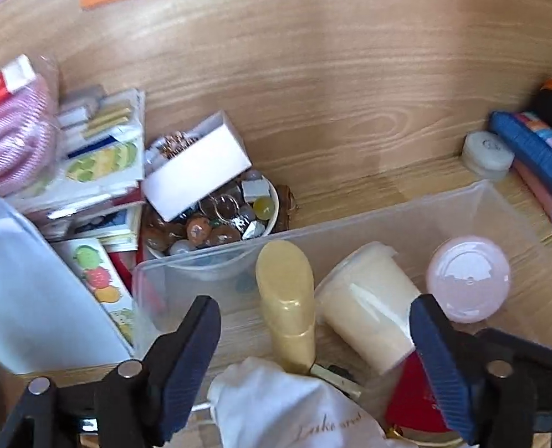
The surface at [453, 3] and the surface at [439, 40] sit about 0.042 meters from each other.
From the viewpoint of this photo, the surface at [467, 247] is 0.201 meters away.
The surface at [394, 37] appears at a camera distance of 0.255 meters.
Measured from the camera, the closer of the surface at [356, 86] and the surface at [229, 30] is the surface at [229, 30].
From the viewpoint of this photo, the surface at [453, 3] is 0.236 meters away.
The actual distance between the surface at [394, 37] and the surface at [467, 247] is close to 0.192 meters.
